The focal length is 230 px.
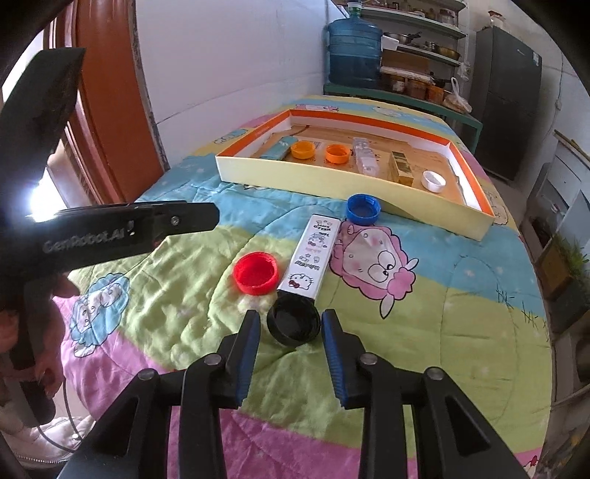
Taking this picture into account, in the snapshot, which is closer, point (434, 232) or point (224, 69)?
point (434, 232)

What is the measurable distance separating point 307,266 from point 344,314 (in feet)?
0.131

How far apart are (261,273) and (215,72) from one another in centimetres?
38.3

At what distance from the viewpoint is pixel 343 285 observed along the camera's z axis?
152 millimetres

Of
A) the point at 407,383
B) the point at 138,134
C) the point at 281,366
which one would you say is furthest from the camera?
the point at 138,134

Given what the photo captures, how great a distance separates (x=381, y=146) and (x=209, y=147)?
27.4 centimetres

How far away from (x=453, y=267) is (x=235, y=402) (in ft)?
0.604

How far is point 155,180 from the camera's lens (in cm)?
27.2

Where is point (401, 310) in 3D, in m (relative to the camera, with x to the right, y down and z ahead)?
(0.072, 0.035, 0.136)

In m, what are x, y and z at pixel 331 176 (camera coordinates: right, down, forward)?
(0.035, -0.073, 0.193)

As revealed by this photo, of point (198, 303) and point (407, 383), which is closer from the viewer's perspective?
point (407, 383)

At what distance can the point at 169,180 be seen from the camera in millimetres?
263

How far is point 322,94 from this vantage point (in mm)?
847

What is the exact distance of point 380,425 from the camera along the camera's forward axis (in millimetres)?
47

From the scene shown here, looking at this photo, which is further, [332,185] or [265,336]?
[332,185]

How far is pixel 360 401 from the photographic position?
0.210 ft

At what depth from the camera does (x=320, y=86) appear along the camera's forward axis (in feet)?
2.655

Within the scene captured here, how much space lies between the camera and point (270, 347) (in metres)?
0.126

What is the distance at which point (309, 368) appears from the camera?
11.6cm

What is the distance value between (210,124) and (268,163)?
230 millimetres

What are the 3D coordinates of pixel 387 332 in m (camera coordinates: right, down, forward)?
(0.059, 0.047, 0.127)

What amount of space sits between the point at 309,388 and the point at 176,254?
148 millimetres

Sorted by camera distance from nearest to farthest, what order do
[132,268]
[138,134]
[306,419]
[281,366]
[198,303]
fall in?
[306,419] < [281,366] < [198,303] < [132,268] < [138,134]
